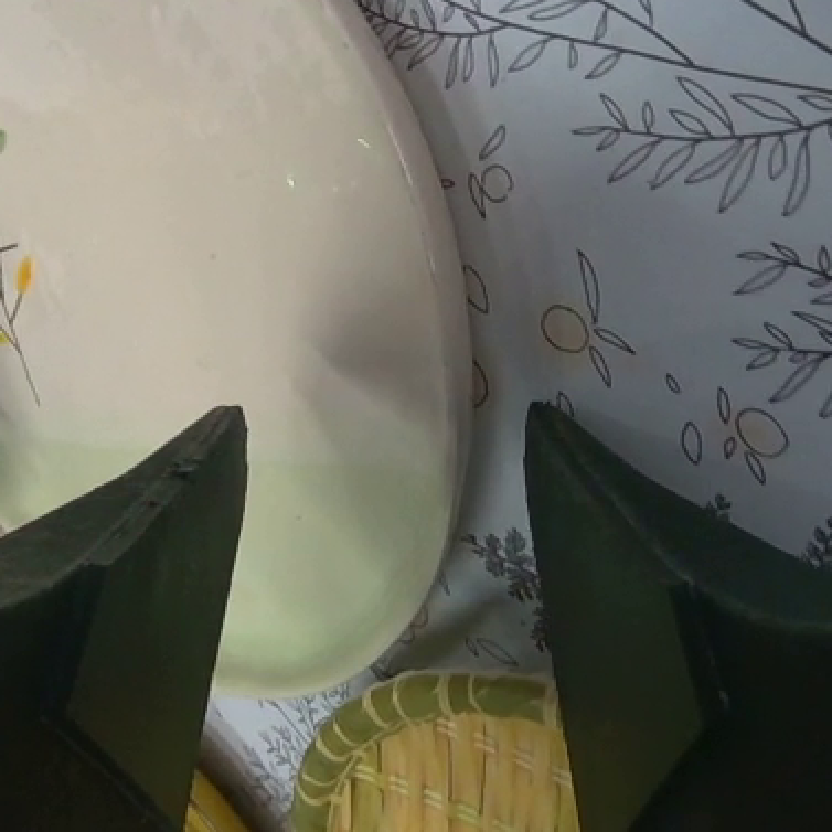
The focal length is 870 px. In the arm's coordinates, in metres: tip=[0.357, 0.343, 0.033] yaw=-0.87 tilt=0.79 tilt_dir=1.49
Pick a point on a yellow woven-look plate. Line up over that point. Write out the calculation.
Yellow woven-look plate: at (460, 753)
Where the gripper would land: (429, 396)
Error right in the image ≈ 0.017 m
Error up in the image ≈ -0.067 m
Image right, in the arm's axes = (cos(yaw), sin(yaw)) = (cos(-0.87), sin(-0.87)) = (0.645, -0.764)
Image up, in the arm's axes = (-sin(yaw), cos(yaw)) = (0.764, 0.645)
Move = error right × image right + error up × image up = 0.017 × (0.645, -0.764) + (-0.067) × (0.764, 0.645) = (-0.040, -0.056) m
New position = tip + move = (0.357, 0.343) + (-0.040, -0.056) = (0.317, 0.287) m
Distance to move = √((-0.040)² + (-0.056)²) = 0.069 m
Lined up before the move (within 0.02 m)? 0.069 ≥ 0.02, so no
